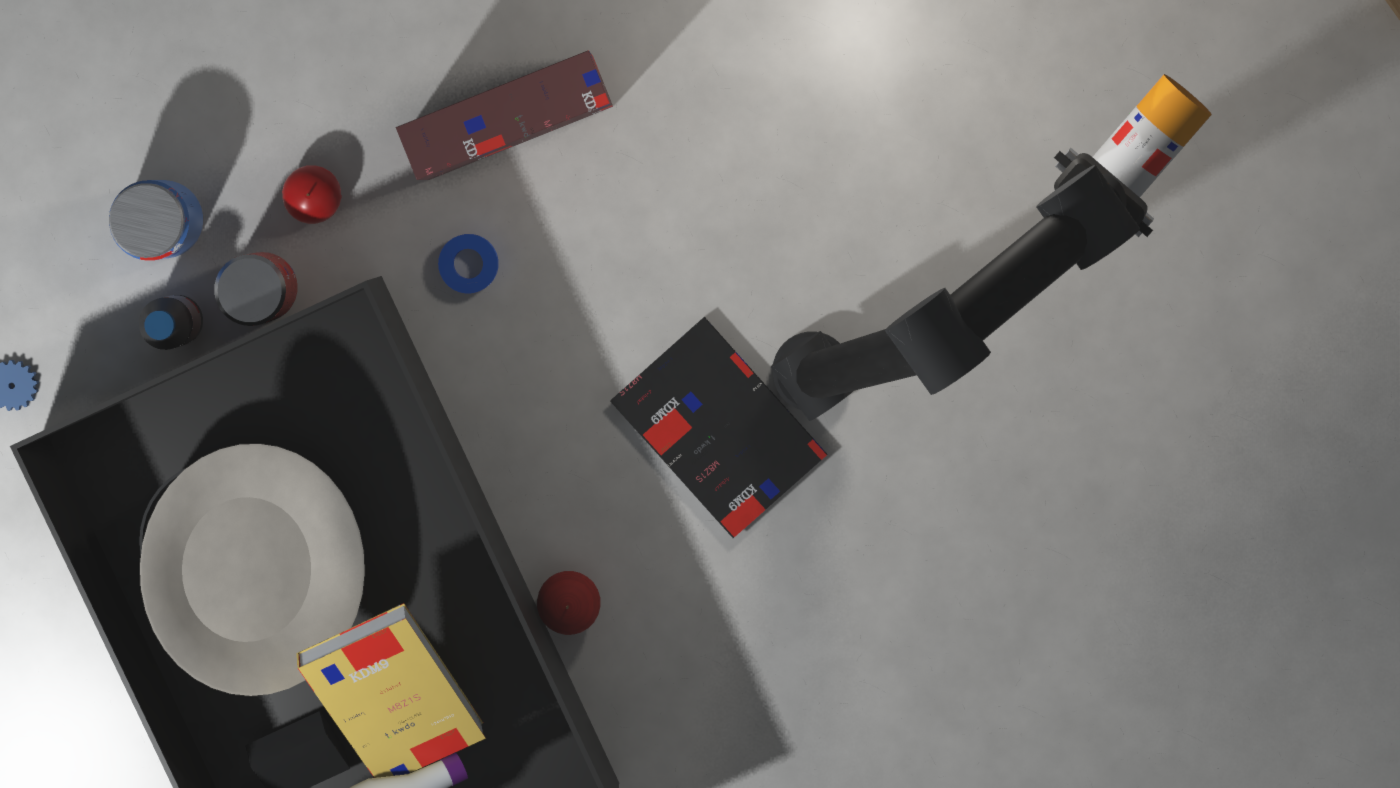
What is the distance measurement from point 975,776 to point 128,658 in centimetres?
90.7

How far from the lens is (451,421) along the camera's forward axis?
11.684 feet

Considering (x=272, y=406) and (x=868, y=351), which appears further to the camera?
(x=272, y=406)

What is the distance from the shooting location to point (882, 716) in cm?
358.2

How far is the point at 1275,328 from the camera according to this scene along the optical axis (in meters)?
3.557

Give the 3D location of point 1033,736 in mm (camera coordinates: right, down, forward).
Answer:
(358, 368, 3584)

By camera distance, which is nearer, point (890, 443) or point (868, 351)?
point (868, 351)

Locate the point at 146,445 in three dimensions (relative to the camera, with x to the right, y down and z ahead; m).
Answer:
(-0.590, 0.055, 3.559)

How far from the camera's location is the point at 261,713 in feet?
11.739

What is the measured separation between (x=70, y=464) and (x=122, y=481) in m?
0.058

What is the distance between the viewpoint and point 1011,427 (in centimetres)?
356.3

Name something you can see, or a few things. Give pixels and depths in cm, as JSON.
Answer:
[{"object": "book", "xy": [718, 427], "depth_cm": 354.8}]

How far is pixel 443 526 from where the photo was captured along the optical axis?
3.565 metres

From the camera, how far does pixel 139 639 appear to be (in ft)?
11.630

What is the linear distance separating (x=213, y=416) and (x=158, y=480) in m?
0.091

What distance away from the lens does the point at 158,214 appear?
3.423 m

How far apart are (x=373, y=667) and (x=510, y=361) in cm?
38.2
